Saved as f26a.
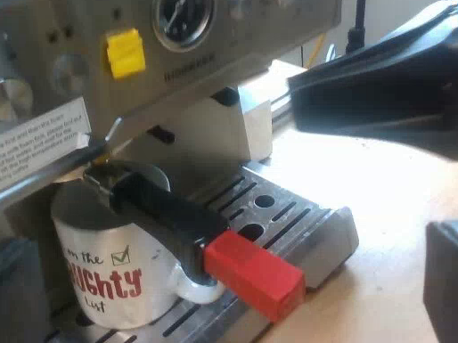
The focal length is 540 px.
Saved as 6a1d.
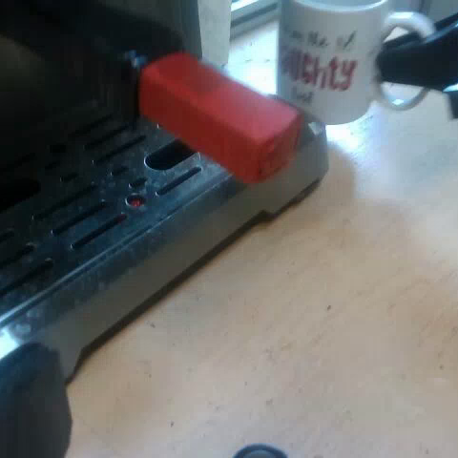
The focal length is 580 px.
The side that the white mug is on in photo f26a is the left.
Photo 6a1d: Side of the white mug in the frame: right.
